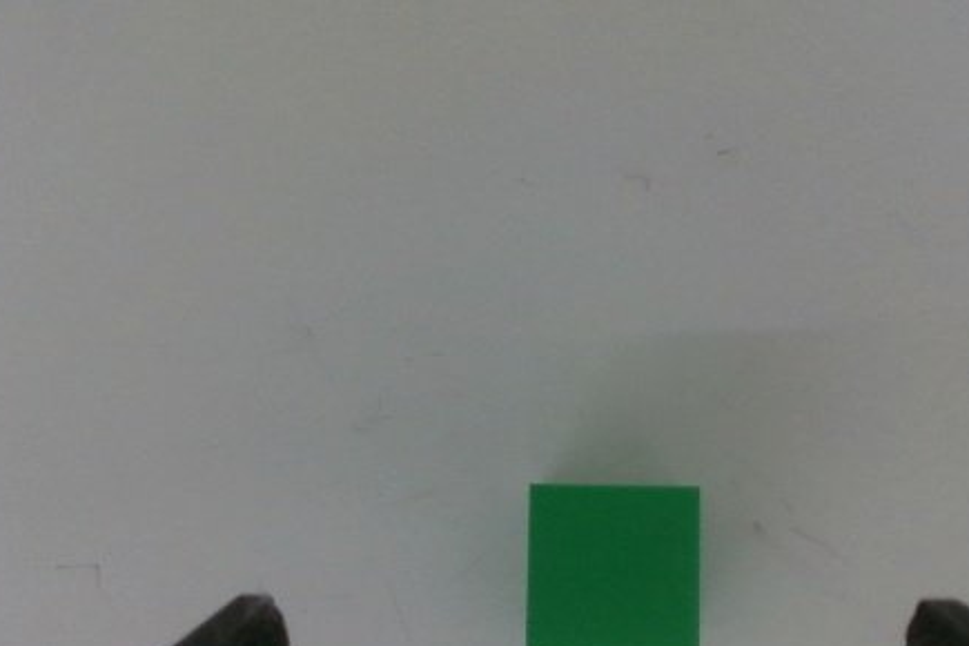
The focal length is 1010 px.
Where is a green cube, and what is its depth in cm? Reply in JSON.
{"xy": [611, 533], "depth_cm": 28.6}
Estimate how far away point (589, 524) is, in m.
0.287
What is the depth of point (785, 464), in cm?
33.7
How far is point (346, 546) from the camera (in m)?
0.338
